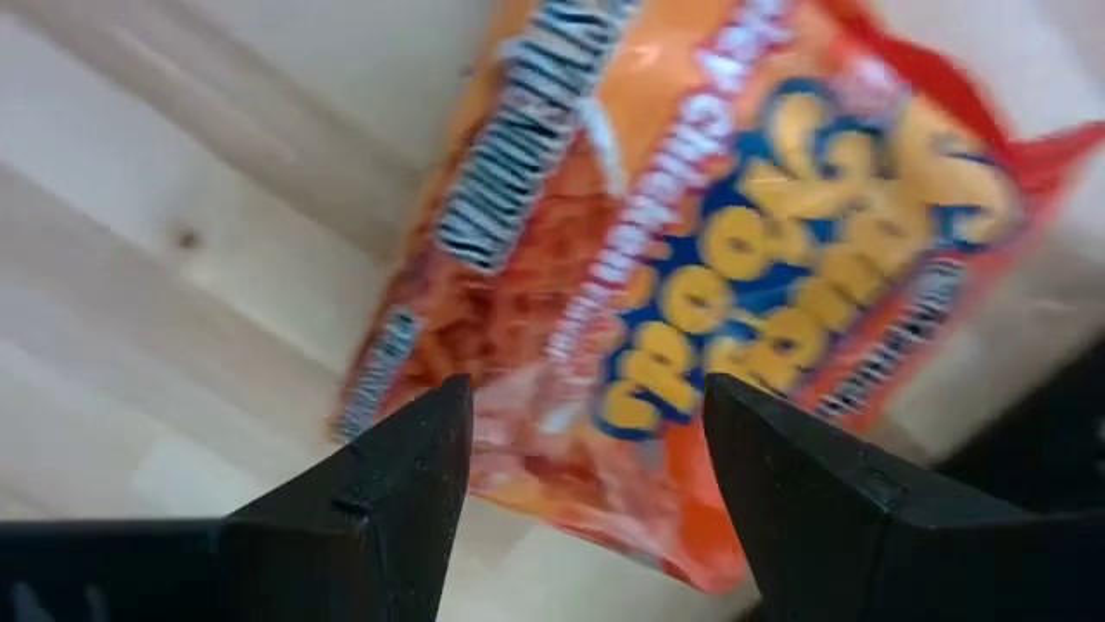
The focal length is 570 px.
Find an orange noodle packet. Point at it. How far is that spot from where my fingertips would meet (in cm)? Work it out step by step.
Where the fingertips would meet: pixel (601, 407), depth ≈ 10.9 cm
Orange noodle packet: pixel (738, 196), depth ≈ 9.8 cm
Ahead = object depth - fingertip depth = 9.8 - 10.9 = -1.1 cm
Right of the fingertips ≈ 2.3 cm
Down from the fingertips ≈ -3.8 cm
Total distance = sqrt(ahead^2 + right^2 + down^2) = sqrt((-1.1)^2 + 2.3^2 + (-3.8)^2) = 4.6 cm
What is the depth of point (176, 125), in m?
0.125
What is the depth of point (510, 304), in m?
0.101
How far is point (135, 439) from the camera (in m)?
0.156
